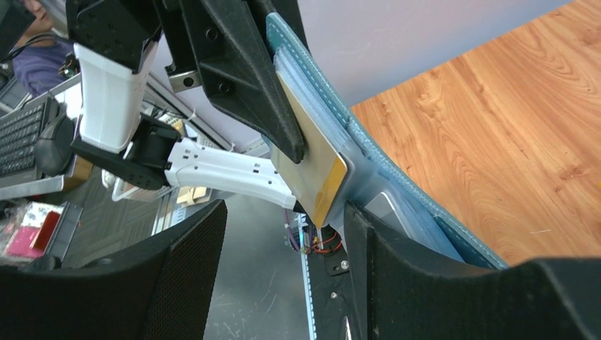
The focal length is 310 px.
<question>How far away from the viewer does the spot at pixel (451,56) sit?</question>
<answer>about 65.9 centimeters</answer>
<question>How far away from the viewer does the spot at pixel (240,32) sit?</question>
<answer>about 12.9 centimeters</answer>
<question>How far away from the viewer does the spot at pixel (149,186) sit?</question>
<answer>about 44.3 centimeters</answer>
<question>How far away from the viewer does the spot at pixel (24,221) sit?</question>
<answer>about 286.0 centimeters</answer>
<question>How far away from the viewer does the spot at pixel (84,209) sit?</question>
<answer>about 325.0 centimeters</answer>
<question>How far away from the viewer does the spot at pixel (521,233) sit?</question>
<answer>about 40.4 centimeters</answer>
